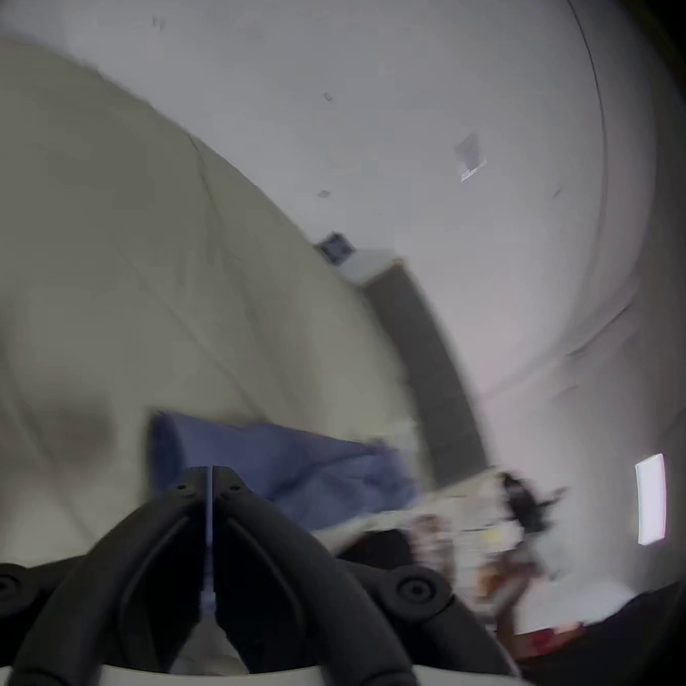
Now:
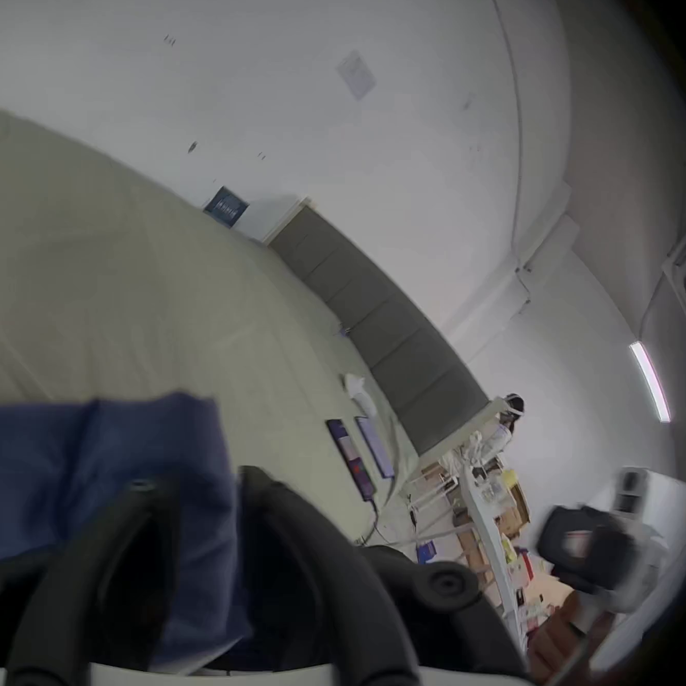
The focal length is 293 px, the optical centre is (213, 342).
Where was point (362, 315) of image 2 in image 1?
[424, 371]
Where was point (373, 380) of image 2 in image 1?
[422, 425]
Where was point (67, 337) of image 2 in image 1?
[301, 366]
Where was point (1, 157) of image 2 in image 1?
[221, 197]
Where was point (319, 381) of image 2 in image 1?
[386, 416]
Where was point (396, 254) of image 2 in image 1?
[463, 317]
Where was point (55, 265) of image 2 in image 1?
[285, 315]
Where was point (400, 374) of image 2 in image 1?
[440, 426]
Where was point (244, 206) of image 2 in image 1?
[351, 250]
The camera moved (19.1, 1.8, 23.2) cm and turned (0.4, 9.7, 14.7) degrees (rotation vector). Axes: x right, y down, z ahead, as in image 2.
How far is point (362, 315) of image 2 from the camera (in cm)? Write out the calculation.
In image 1: (424, 371)
Lens distortion: too large to triangulate
Depth: about 95.4 cm
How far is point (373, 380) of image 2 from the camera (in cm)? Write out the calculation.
In image 1: (422, 425)
Lens distortion: too large to triangulate
Depth: about 84.7 cm
